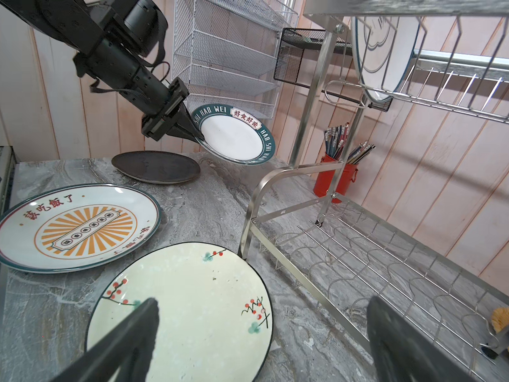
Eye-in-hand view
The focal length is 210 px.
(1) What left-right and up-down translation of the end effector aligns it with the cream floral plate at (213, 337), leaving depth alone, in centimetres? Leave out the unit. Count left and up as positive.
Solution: [5.1, -16.1]
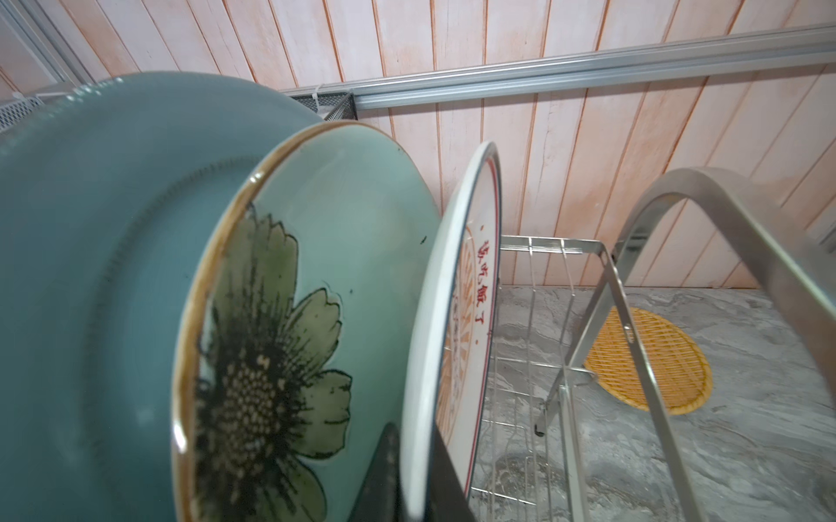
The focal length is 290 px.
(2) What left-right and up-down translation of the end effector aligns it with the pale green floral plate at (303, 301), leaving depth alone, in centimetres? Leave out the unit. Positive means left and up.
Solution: [3.3, 3.6]
